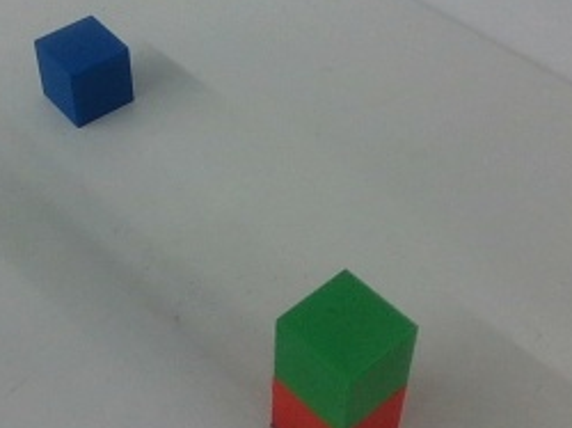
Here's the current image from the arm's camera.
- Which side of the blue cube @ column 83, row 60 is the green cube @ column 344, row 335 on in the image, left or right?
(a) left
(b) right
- b
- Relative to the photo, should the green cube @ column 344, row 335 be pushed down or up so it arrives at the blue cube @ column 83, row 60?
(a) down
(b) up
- b
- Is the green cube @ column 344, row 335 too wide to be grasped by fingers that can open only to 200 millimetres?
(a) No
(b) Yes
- a
